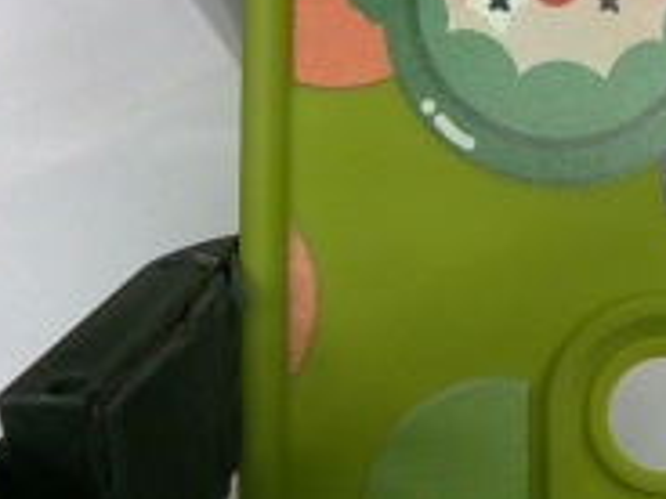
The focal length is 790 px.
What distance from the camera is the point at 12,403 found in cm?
6.7

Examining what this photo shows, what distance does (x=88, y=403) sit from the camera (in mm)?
66

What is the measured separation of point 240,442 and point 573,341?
0.120 feet

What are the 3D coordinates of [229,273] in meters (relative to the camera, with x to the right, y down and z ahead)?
(-0.010, 0.003, 0.087)

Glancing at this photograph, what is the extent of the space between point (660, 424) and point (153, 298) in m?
0.052

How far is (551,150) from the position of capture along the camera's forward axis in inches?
3.21

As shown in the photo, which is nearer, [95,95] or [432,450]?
[432,450]

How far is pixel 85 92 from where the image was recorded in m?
0.258

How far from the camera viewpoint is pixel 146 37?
0.875ft

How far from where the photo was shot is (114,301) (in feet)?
0.272

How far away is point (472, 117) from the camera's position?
83mm

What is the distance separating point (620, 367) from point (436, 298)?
0.067 ft

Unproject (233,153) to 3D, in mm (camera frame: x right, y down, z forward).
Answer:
(-27, -27, 233)

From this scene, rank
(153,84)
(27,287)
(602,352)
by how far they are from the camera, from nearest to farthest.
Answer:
(602,352)
(27,287)
(153,84)

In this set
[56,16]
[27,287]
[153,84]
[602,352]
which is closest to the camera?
[602,352]

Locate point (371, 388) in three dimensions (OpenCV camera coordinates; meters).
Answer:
(0.004, 0.015, 0.083)

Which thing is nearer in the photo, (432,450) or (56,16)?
(432,450)

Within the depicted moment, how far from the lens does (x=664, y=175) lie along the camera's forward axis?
3.10 inches

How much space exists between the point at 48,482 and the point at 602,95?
6.3 cm

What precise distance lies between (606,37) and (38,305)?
0.174 meters

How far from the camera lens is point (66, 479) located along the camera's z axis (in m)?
0.067

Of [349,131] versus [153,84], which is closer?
[349,131]
